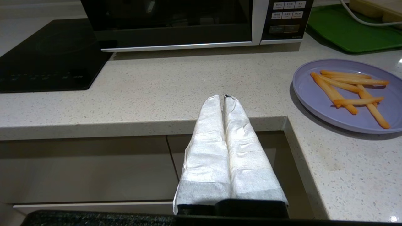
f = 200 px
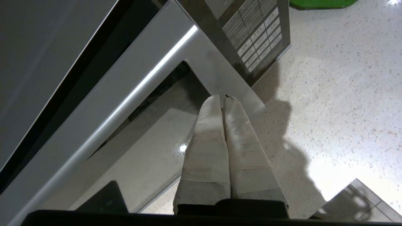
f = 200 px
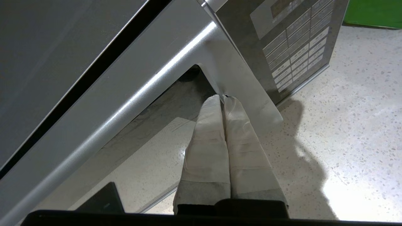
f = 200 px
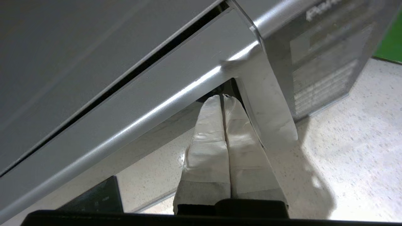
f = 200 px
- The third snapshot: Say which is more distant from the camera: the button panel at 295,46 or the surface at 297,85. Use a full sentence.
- Given the button panel at 295,46 and the surface at 297,85, the farther one from the lens is the surface at 297,85.
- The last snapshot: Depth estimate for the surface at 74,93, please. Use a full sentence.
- The camera sees the surface at 74,93 at a depth of 5.1 inches.
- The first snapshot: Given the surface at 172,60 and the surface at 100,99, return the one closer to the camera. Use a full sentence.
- In the comparison between the surface at 172,60 and the surface at 100,99, the closer to the camera is the surface at 100,99.
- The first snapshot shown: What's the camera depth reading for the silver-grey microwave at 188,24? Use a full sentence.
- The distance from the camera to the silver-grey microwave at 188,24 is 17.7 inches.
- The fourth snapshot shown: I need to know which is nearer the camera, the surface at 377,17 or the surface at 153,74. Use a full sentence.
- Of the two, the surface at 377,17 and the surface at 153,74, the one nearest the camera is the surface at 153,74.
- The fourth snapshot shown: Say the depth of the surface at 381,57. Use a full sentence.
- The distance between the lens and the surface at 381,57 is 10.9 inches.
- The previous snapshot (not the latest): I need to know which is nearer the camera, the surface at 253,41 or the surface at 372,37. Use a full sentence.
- Between the surface at 253,41 and the surface at 372,37, the one more in the foreground is the surface at 253,41.
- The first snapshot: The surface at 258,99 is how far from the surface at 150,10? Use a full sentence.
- The segment joining the surface at 150,10 and the surface at 258,99 has a length of 11.6 inches.
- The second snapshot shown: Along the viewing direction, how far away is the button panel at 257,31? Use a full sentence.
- Looking through the camera, the button panel at 257,31 is about 8.8 inches away.
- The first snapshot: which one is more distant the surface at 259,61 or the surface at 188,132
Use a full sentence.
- Checking the surface at 259,61 against the surface at 188,132, the farther from the camera turns out to be the surface at 259,61.
